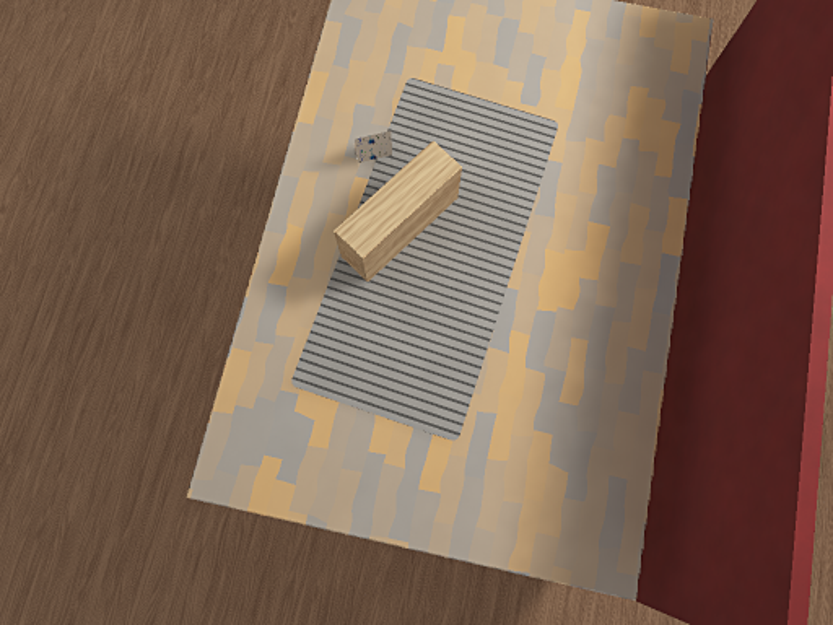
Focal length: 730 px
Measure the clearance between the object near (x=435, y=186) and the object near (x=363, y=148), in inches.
Roughly 2.8 inches
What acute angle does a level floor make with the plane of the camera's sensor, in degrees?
Roughly 15°
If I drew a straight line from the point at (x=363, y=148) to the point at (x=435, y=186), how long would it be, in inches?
Roughly 6.6 inches
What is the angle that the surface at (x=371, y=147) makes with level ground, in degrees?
Roughly 90°
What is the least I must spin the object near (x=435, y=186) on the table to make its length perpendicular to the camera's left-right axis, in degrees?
Roughly 44°
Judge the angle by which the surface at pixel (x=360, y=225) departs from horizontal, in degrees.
Roughly 0°
